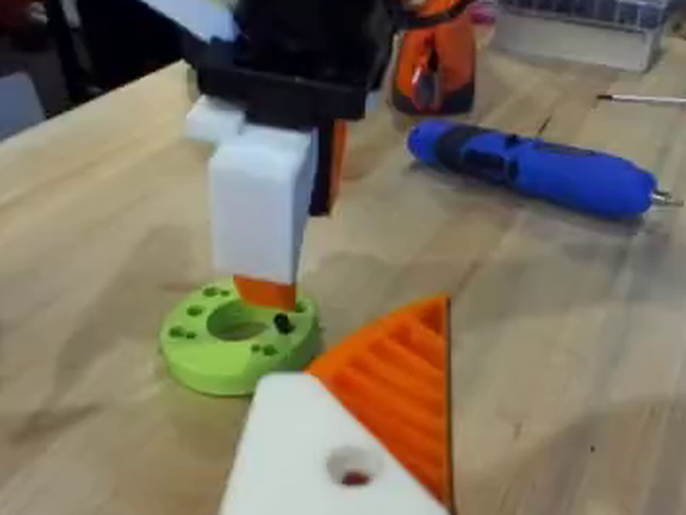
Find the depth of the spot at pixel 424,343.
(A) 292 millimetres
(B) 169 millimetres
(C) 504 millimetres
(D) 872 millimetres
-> (B) 169 millimetres
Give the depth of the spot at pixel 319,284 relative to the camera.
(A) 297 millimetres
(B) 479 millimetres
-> (B) 479 millimetres
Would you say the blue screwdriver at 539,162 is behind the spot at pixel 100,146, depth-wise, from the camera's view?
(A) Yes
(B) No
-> (B) No
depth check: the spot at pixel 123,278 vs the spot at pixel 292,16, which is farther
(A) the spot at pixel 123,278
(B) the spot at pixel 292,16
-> (A) the spot at pixel 123,278
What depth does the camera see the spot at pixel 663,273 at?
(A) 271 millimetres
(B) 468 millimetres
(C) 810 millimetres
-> (B) 468 millimetres
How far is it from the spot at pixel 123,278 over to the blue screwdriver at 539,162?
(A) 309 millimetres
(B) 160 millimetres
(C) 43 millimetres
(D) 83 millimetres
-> (A) 309 millimetres
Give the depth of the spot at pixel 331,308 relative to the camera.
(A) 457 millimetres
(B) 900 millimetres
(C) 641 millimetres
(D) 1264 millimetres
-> (A) 457 millimetres
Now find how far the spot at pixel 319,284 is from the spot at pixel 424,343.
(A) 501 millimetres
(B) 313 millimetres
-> (B) 313 millimetres
